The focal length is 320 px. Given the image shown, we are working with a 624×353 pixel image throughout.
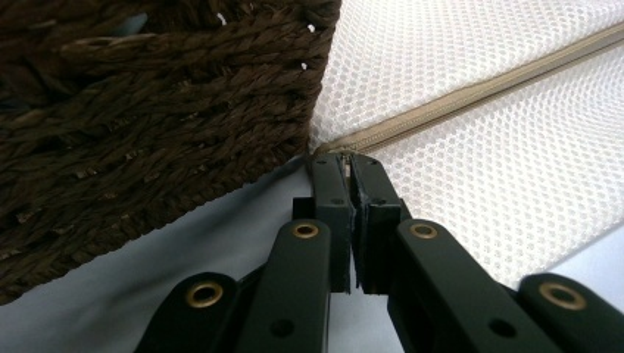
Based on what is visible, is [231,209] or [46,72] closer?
[46,72]

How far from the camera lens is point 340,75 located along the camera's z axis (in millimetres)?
113

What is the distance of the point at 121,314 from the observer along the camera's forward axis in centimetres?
9.0

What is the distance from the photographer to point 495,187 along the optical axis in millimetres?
112

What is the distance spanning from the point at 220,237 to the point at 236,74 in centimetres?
5.6

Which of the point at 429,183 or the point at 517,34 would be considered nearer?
the point at 429,183

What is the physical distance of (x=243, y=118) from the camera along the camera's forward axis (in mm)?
81

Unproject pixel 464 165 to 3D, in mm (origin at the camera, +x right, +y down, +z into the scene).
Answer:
(55, -4, 115)

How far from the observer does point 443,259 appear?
61mm

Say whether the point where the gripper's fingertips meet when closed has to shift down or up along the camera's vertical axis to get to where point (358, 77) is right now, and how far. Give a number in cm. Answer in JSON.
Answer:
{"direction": "up", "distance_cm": 4.3}

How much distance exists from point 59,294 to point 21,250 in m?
0.022

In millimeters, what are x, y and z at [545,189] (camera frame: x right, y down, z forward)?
(86, 5, 117)

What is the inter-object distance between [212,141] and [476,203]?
0.281ft

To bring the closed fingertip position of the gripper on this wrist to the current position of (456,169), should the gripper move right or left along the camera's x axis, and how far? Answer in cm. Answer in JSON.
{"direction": "right", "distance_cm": 4.2}

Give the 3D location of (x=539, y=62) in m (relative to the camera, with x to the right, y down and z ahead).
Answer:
(0.102, -0.052, 0.143)

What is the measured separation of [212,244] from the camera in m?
0.102

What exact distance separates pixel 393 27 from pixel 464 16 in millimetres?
40

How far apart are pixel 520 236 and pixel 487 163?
29 mm

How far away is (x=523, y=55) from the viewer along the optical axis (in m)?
0.137

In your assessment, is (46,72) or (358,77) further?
(358,77)

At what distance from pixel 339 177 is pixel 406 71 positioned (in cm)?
5.7

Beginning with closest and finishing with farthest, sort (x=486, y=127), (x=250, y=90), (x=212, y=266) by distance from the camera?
(x=250, y=90), (x=212, y=266), (x=486, y=127)

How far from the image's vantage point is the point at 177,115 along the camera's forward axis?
2.72 inches

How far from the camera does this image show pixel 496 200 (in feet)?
0.357

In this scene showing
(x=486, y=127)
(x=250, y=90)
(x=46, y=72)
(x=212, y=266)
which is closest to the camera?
(x=46, y=72)

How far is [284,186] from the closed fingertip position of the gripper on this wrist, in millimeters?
20

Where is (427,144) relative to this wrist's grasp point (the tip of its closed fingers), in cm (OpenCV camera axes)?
(3.2, -1.9, 0.2)
